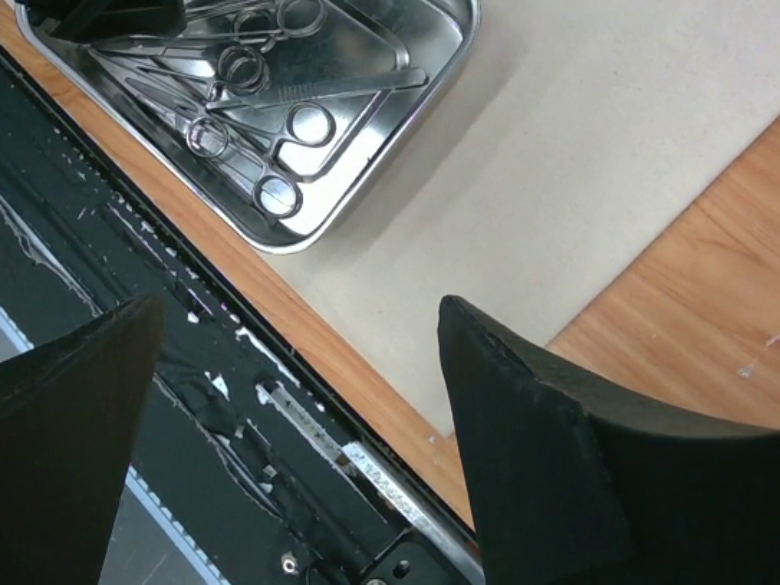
> How deep is the tray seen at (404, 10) relative to the fingertips, in the gripper's pointing direction?
about 20.3 cm
> Sideways distance, fingertips to the tray?
right: 5.0 cm
